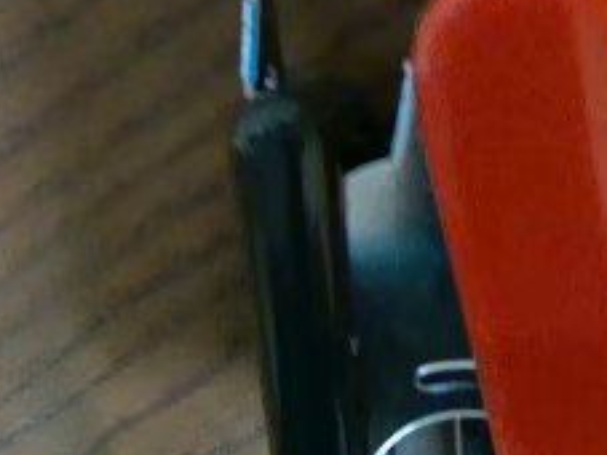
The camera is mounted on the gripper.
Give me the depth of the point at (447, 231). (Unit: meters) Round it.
0.06 m.
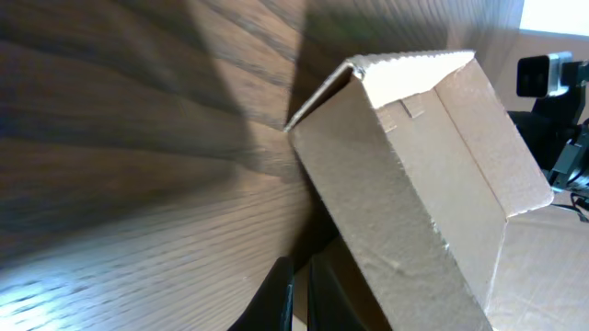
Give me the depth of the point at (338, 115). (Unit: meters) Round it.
0.10 m.
